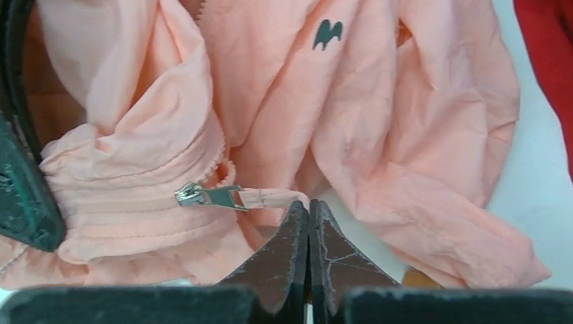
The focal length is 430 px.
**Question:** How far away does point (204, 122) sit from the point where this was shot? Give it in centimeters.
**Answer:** 17.8 cm

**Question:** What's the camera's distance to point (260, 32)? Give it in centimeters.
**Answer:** 22.1 cm

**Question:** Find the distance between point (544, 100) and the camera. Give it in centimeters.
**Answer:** 30.8 cm

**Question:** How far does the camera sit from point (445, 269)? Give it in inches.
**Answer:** 8.3 in

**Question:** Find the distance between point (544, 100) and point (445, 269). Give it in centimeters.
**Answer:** 17.9 cm

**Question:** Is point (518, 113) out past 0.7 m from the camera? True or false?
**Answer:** false

